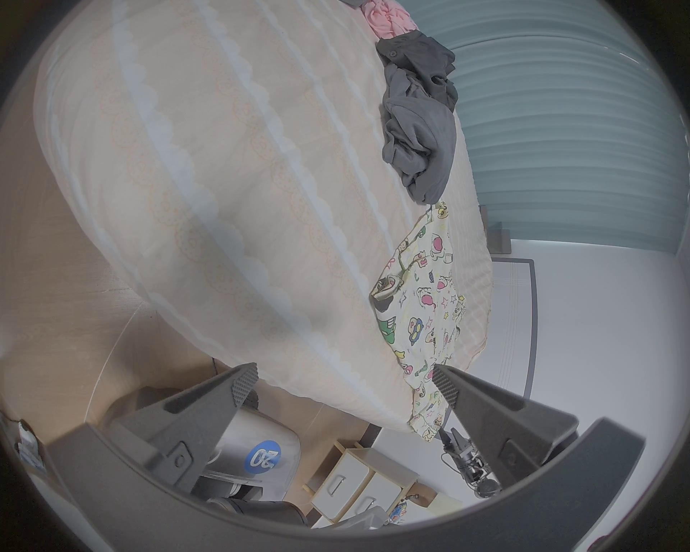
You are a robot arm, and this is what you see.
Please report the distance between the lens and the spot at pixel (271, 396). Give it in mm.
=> 591mm.
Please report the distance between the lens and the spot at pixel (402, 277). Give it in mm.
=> 256mm.
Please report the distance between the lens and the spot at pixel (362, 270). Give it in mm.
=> 202mm.
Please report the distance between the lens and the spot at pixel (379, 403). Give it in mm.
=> 275mm.
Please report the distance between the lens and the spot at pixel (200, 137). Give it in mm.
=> 82mm.
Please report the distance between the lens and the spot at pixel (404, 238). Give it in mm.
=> 273mm.
